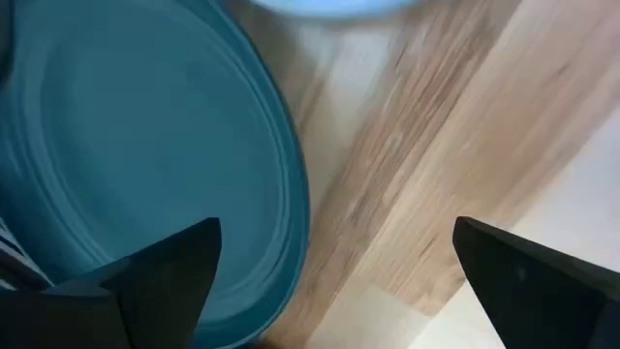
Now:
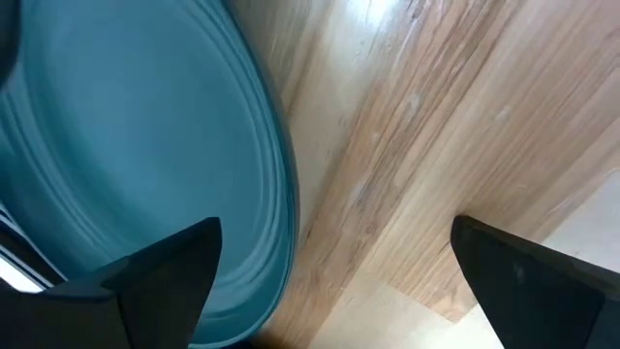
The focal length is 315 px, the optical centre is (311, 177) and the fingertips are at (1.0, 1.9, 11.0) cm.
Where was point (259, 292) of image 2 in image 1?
[266, 297]
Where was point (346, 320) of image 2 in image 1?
[338, 321]
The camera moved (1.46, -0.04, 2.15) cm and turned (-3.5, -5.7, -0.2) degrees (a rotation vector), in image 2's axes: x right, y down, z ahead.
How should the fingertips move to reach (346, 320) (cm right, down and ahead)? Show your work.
Match in image 1: (338, 321)
Lens distortion: small
Corrected for the turn = (338, 321) rotated by (3.5, 5.7, 0.2) degrees = (368, 300)
Parallax in x = 368 - 346 = 22 px
Pixels from centre = 368 - 311 = 57 px
Depth = (focal length * move right - pixels from centre * move ahead) / parallax = (315 * 1.46 - 57 * 2.15) / 22 = (459.9 - 122.55) / 22 = 337.35 / 22 = 15.3 cm
Right of the camera = (x - centre x) * depth / focal length = (346 - 311) * 15.3 / 315 = 1.7 cm
Down from the camera = (y - centre y) * depth / focal length = (320 - 177) * 15.3 / 315 = 6.9 cm
From the fingertips = (right, down, depth) - fingertips = (1.7, 6.9, 15.3) - (1.0, 1.9, 11.0) = (0.7, 5.0, 4.3) cm
Between the fingers? no
